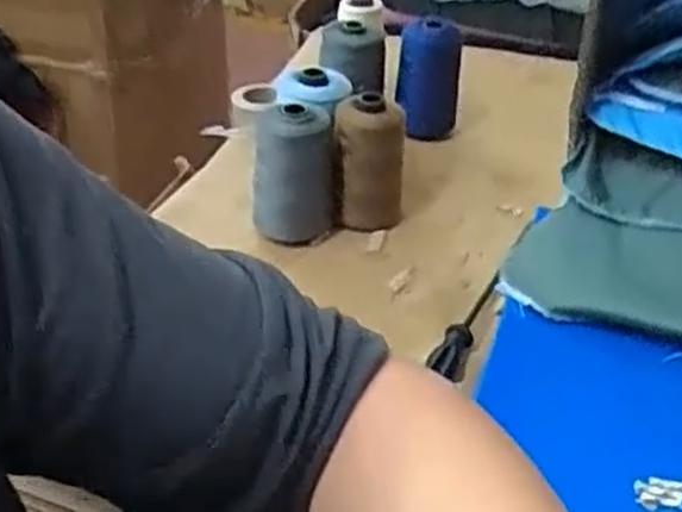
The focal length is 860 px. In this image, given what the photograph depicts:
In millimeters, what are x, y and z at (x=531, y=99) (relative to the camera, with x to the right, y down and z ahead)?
(204, -168, 922)

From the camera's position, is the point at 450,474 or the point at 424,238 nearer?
the point at 450,474

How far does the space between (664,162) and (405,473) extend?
474 mm

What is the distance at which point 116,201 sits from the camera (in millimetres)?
296

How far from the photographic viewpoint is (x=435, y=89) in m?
0.909

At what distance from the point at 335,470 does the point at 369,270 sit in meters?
0.424

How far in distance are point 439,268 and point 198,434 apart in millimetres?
445

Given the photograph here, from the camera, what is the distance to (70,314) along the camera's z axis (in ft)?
0.905

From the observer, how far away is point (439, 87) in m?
0.908

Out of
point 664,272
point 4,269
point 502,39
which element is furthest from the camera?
point 502,39

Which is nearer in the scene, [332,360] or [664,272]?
[332,360]

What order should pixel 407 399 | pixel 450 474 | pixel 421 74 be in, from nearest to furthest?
pixel 450 474
pixel 407 399
pixel 421 74

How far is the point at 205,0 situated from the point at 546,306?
3.906 feet

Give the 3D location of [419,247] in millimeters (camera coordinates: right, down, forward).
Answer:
(67, -8, 732)

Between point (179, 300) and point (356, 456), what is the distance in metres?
0.084

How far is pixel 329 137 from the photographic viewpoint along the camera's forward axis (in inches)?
26.67

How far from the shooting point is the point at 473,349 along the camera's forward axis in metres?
0.648

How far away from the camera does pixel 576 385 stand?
0.613 m

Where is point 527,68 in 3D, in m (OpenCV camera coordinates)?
(0.221, -0.222, 1.020)

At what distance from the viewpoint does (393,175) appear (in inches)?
27.90

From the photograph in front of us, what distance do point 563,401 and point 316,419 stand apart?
352 millimetres

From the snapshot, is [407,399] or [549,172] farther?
[549,172]

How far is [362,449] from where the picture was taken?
1.006 ft
